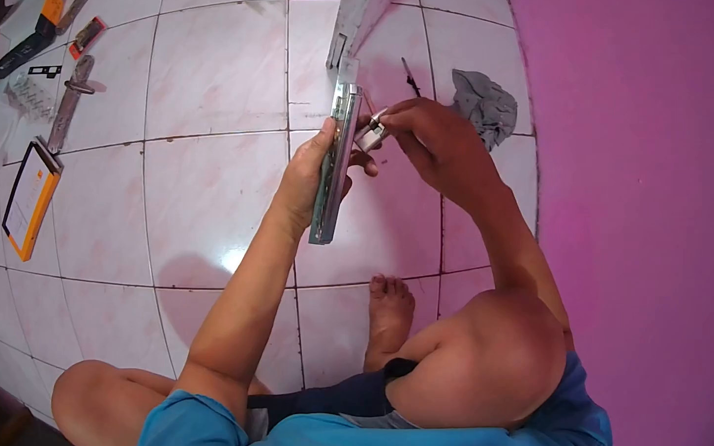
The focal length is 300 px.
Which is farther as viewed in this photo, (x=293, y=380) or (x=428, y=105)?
(x=293, y=380)

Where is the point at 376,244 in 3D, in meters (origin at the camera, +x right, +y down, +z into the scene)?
(0.039, 0.042, 0.596)

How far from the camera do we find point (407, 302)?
1.941ft

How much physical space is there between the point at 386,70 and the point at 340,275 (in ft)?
1.38

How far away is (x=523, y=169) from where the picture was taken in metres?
0.63

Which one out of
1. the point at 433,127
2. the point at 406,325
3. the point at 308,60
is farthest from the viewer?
the point at 406,325

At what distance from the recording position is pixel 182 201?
1.660 feet

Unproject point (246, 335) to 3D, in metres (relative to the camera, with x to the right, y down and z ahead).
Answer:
(-0.127, 0.135, 0.323)

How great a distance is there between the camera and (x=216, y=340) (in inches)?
11.90

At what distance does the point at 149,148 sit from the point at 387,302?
56.4cm

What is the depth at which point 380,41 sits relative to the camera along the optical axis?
1.802 ft

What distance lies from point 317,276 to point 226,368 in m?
0.29

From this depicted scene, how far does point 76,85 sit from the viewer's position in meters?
0.39

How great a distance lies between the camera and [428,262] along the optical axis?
61.5cm

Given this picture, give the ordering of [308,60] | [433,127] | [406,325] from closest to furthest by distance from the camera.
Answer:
[433,127]
[308,60]
[406,325]

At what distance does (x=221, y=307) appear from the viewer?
0.32 m

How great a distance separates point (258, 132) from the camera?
52.5 cm

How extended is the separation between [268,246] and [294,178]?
87 mm

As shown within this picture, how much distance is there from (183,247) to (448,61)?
0.68 meters

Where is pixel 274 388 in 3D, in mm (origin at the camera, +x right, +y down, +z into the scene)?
(-179, 387, 606)

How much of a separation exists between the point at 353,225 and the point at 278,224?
252mm

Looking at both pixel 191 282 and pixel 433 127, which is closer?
pixel 433 127

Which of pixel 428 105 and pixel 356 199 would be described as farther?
pixel 356 199
